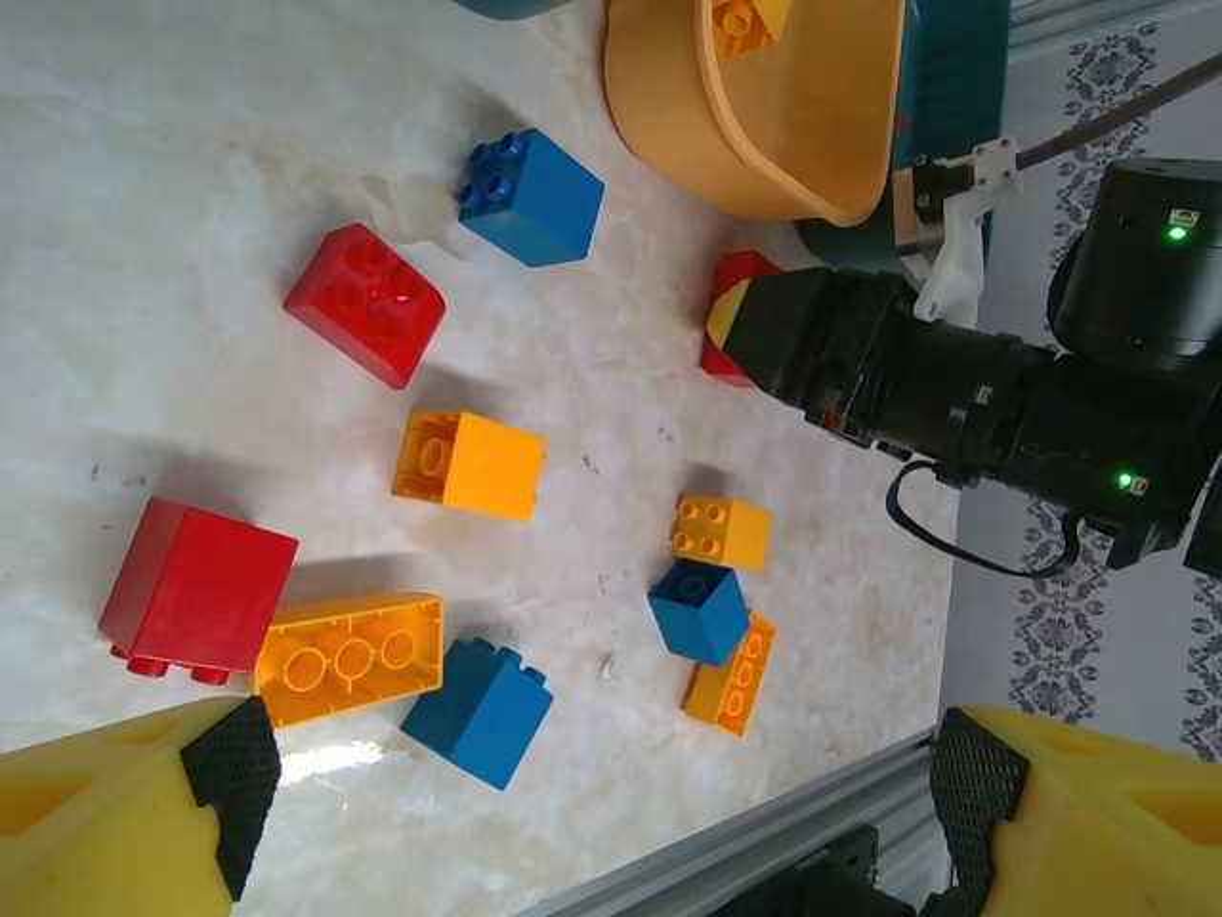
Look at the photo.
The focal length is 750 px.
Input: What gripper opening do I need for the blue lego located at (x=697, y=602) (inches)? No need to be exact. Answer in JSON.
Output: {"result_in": 2}
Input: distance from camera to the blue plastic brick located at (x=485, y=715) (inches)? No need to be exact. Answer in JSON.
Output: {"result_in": 10}
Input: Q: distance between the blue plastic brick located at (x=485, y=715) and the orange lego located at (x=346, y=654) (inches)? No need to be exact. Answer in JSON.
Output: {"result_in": 2}
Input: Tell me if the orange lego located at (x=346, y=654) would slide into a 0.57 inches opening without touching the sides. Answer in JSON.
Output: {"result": false}
